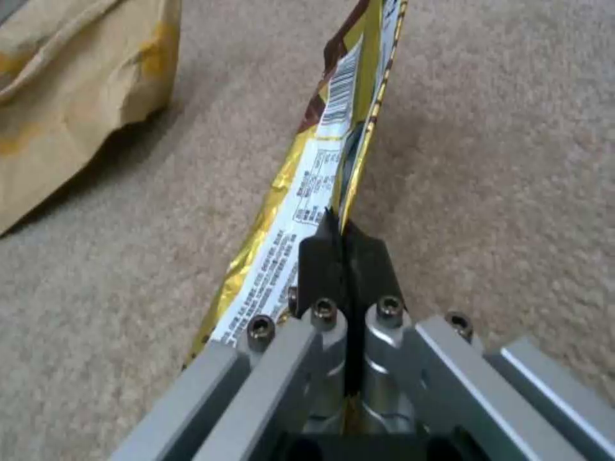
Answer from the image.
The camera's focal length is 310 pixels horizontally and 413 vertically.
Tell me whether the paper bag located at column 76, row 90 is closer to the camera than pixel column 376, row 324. Nope
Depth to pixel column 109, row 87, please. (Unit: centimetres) 18.7 cm.
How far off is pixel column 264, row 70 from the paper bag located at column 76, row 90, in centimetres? My estimate is 12.4 cm.
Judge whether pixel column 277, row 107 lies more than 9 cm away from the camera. Yep
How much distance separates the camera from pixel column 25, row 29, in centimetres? It's about 20.6 cm away.
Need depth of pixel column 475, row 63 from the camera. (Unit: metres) Roughly 0.182 m from the viewpoint.
